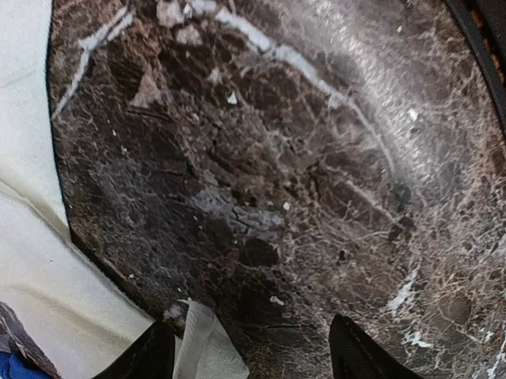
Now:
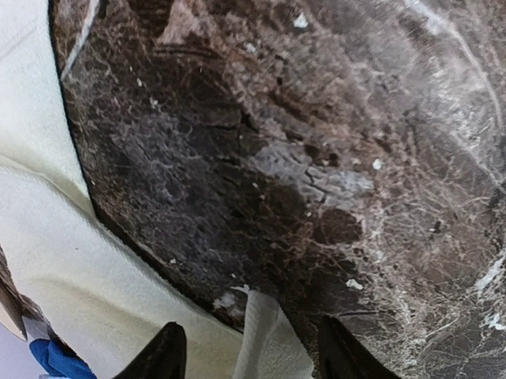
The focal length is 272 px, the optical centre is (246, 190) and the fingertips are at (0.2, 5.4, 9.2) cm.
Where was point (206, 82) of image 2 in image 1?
[163, 139]
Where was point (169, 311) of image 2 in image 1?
[127, 320]
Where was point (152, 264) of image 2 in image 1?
[113, 279]
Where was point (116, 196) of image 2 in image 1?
[89, 219]
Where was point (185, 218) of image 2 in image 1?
[142, 240]
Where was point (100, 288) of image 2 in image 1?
[68, 298]
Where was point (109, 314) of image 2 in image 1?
[75, 320]
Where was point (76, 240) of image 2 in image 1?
[50, 253]
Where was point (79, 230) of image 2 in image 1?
[53, 246]
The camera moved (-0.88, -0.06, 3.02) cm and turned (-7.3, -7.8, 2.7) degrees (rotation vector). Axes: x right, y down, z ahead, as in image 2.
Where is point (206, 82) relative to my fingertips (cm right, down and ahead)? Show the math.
In image 1: (163, 139)
Lens distortion: too large to triangulate
Depth by eye ≈ 7.8 cm
Right of the camera ≈ -1.2 cm
Down from the camera ≈ -3.3 cm
From the fingertips = (right, down, depth) − fingertips = (-1.2, -3.3, 7.8) − (0.2, 5.4, 9.2) = (-1.4, -8.7, -1.4) cm
Between the fingers? no
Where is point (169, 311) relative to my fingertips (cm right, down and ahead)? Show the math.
In image 1: (127, 320)
Lens distortion: too large to triangulate
Depth by eye ≈ 12.7 cm
Right of the camera ≈ -4.0 cm
Down from the camera ≈ 6.3 cm
From the fingertips = (right, down, depth) − fingertips = (-4.0, 6.3, 12.7) − (0.2, 5.4, 9.2) = (-4.2, 0.9, 3.5) cm
Between the fingers? no
